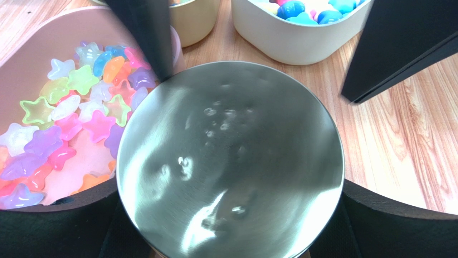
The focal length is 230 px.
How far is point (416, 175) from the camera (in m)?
0.149
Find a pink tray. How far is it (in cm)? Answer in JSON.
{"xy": [32, 59], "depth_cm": 17.1}
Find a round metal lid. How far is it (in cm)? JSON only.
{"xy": [231, 161], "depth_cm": 8.2}
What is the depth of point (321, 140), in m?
0.085
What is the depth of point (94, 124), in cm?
16.6
